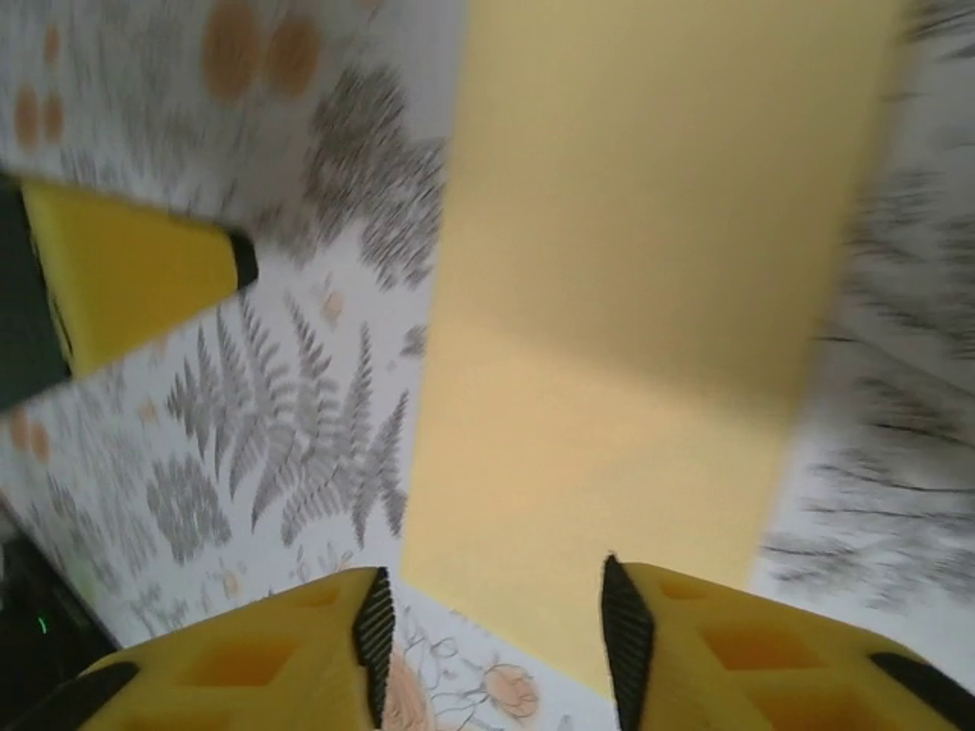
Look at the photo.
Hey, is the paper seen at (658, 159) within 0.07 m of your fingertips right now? No
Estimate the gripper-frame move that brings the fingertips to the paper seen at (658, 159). Right: 0.038 m, up: 0.057 m and forward: 0.076 m
